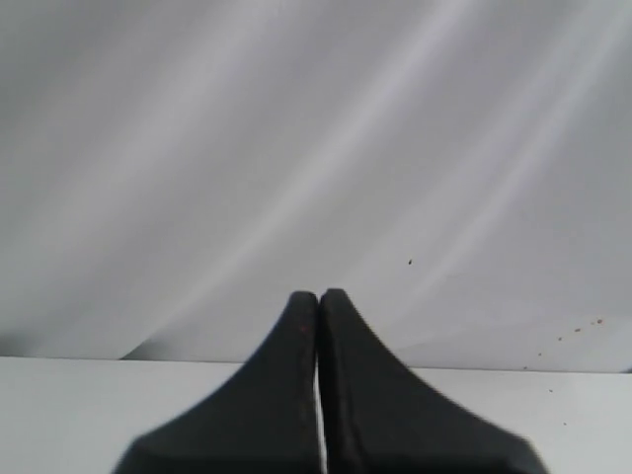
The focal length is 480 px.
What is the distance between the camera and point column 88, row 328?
Roughly 66.1 centimetres

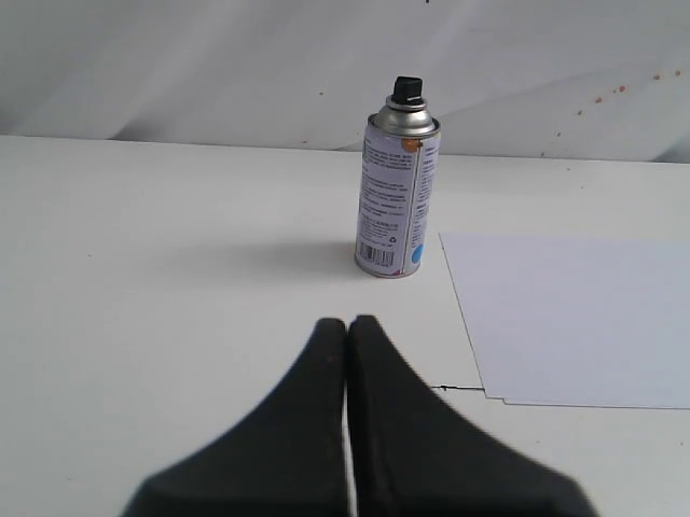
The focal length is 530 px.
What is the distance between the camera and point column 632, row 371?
Roughly 37.9 centimetres

